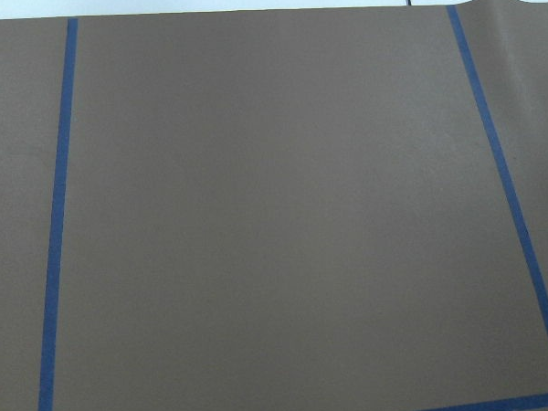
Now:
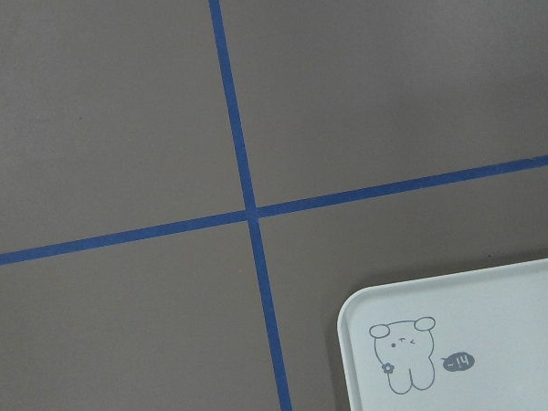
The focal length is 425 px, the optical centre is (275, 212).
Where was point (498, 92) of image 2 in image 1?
[365, 325]
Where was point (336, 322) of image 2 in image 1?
out of view
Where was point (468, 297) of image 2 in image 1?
out of view
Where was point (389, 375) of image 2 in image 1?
out of view
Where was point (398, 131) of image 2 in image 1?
[243, 365]
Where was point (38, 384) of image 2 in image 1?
out of view
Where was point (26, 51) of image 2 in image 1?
out of view
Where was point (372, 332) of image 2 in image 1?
out of view
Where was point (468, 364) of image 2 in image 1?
out of view
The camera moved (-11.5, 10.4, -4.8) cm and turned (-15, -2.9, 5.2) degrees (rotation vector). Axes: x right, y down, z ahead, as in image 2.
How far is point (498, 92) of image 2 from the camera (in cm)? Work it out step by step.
In image 1: (365, 325)
Lens distortion: small
With the camera's turn undone = (365, 325) rotated by (15, 2.9, -5.2) degrees = (389, 203)
Disparity in y = 203 − 92 = 111 px
Pixels from centre = 203 − 212 = -9 px
Depth = (focal length × move down − pixels from centre × move ahead) / disparity = (425 × 10.4 − (-9) × (-4.8)) / 111 = (4420 − 43.2) / 111 = 4376.8 / 111 = 39.4 cm
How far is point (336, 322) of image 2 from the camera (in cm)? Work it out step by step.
In image 1: out of view, so can't triangulate
Depth ≈ 37.8 cm
